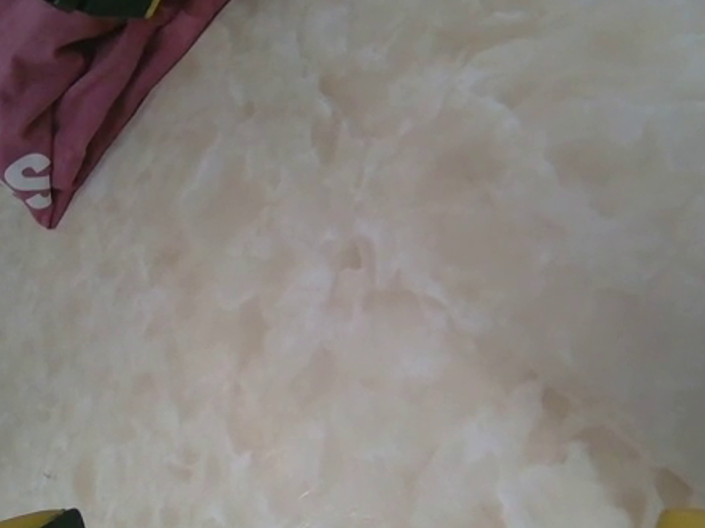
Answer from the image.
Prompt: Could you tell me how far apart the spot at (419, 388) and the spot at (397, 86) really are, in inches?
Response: 5.1

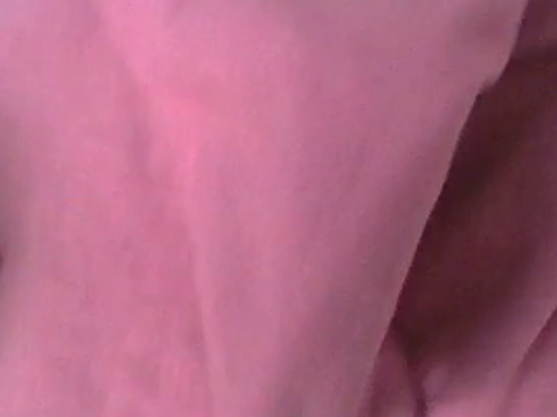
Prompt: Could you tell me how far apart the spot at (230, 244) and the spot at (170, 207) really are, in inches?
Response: 1.6

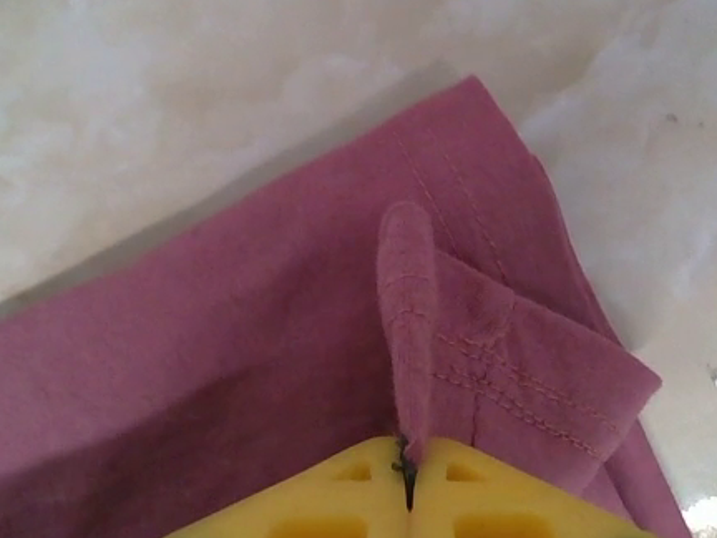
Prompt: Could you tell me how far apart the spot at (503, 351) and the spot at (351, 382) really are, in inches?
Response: 1.4

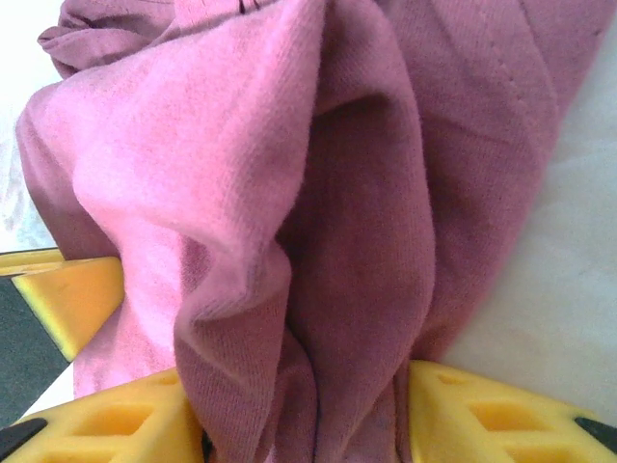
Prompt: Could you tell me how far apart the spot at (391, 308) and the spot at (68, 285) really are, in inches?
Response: 4.4

